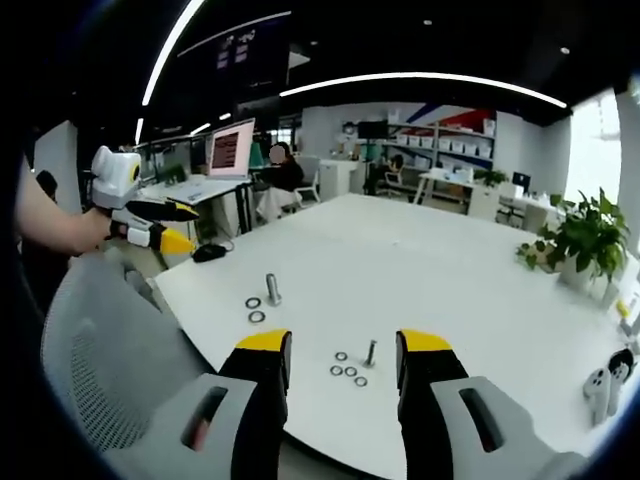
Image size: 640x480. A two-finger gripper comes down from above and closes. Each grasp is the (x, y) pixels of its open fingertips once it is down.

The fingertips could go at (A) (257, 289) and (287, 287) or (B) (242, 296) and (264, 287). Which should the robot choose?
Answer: A

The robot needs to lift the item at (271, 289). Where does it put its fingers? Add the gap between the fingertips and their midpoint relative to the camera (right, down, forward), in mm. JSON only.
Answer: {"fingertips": [[256, 287], [288, 288]], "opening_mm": 64, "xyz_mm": [-123, 96, 395]}

